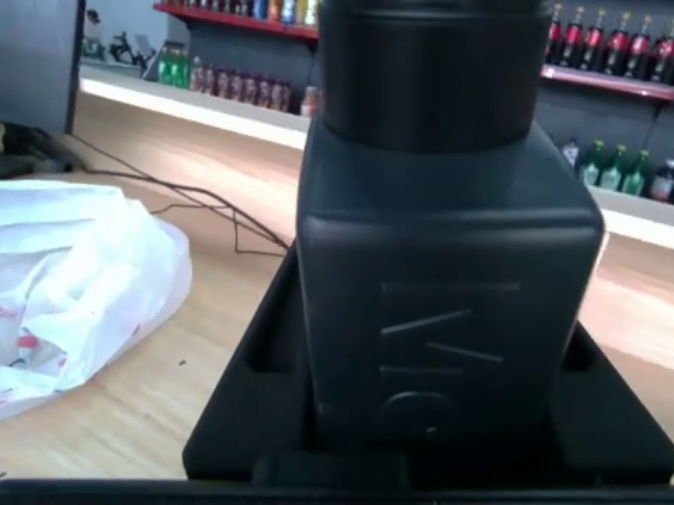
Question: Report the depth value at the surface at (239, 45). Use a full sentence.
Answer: Relative to the camera, the surface at (239, 45) sits at a depth of 76.9 inches.

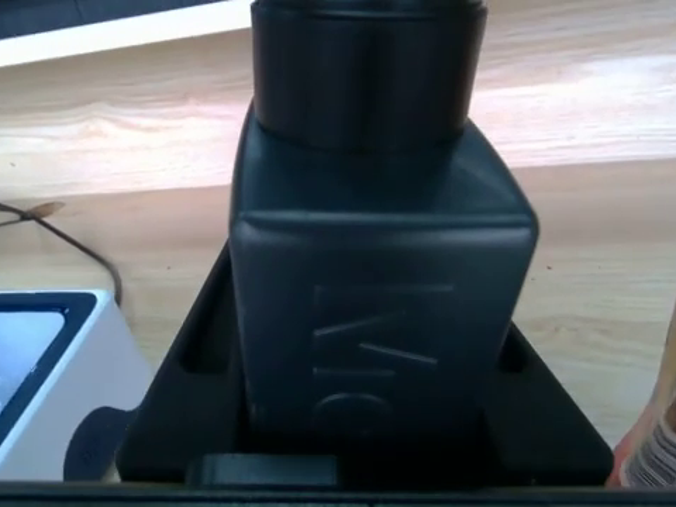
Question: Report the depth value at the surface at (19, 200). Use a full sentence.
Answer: Relative to the camera, the surface at (19, 200) sits at a depth of 18.8 inches.

